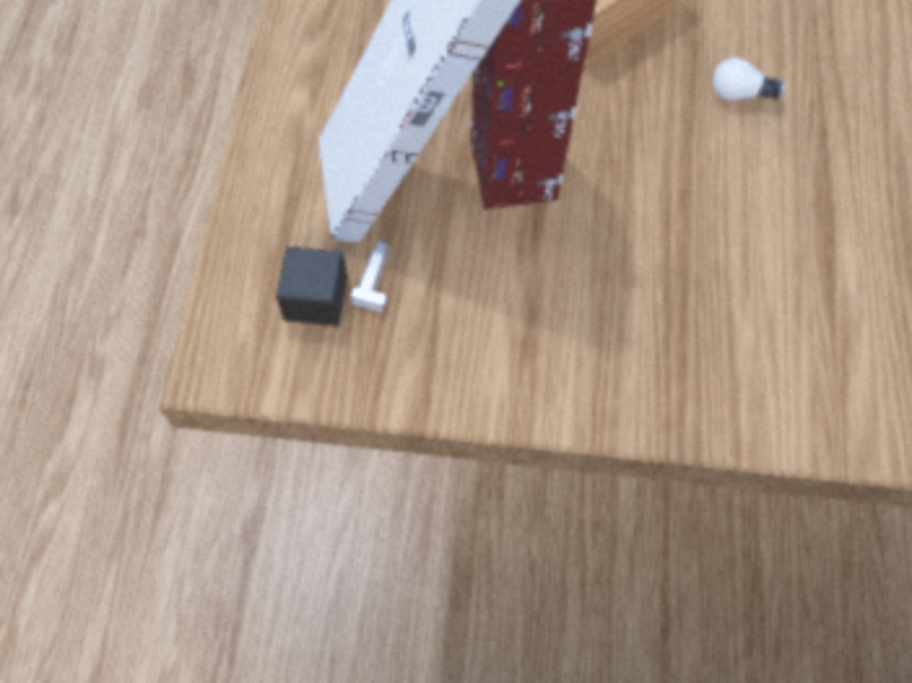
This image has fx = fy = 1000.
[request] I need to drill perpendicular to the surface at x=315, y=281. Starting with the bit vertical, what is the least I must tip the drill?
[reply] 0°.
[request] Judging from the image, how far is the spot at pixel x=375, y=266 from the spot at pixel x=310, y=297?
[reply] 4.3 cm.
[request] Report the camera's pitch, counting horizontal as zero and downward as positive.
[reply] 65°.
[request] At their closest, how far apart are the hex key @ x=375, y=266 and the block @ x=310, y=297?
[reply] 0.4 cm.
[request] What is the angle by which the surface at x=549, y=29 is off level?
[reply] 90°.
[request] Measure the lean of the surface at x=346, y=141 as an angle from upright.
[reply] 24°.
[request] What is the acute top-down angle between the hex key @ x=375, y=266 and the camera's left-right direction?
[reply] 74°.
